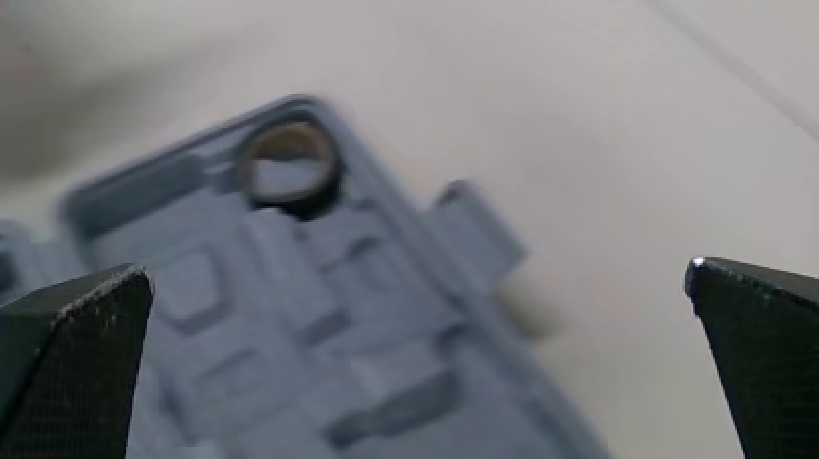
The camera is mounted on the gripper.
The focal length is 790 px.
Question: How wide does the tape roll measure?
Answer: 42 mm

